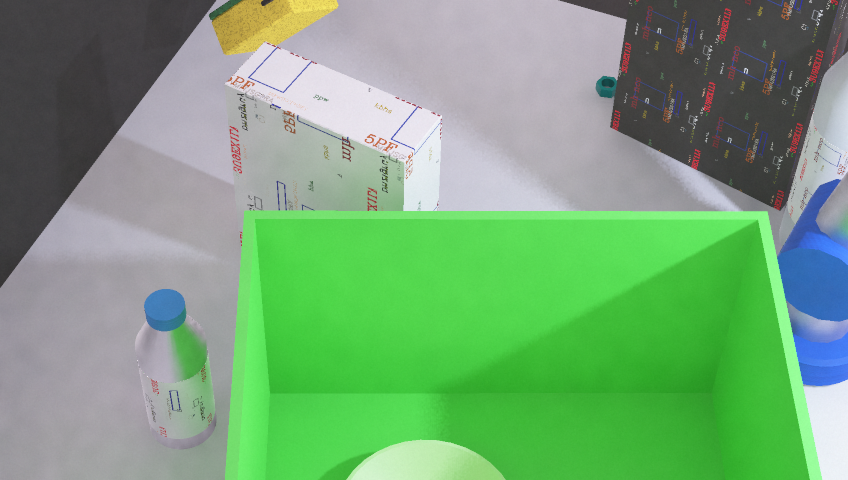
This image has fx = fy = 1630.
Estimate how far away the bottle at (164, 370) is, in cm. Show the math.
Physical size ≈ 5.3 cm
Endpoints: (140, 374), (209, 363)
Apparent size = sqrt((209 - 140)^2 + (374 - 363)^2) = 70 px
Distance from the camera = focal length * physical size / apparent size = 1630 * 5.3 / 70 = 123.4 cm
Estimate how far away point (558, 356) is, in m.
1.31
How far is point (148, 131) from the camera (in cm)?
153.4
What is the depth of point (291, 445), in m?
1.31
